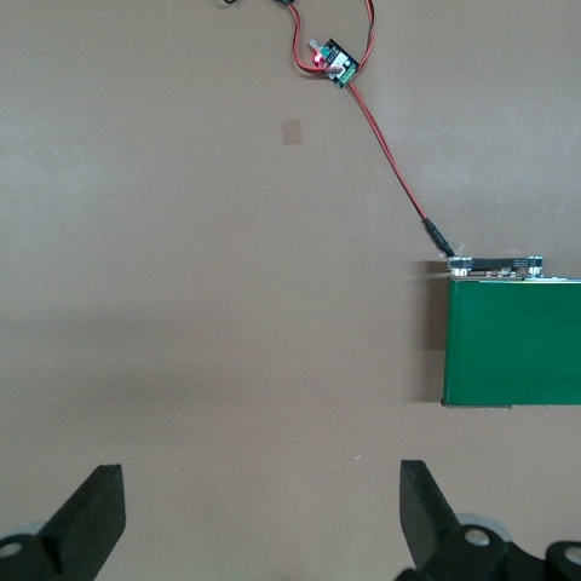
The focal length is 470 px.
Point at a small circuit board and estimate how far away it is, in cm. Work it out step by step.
Position in the image: (329, 55)
Edge pixels: (313, 40), (351, 78)
Size in pixels = √((351 - 313)² + (78 - 40)²) = 54 px
Real size ≈ 6.5 cm
Depth = focal length × real size / size in pixels = 470 × 6.5 / 54 = 56.6 cm
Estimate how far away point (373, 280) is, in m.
0.607
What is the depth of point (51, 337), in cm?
61.9
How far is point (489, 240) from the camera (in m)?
0.599
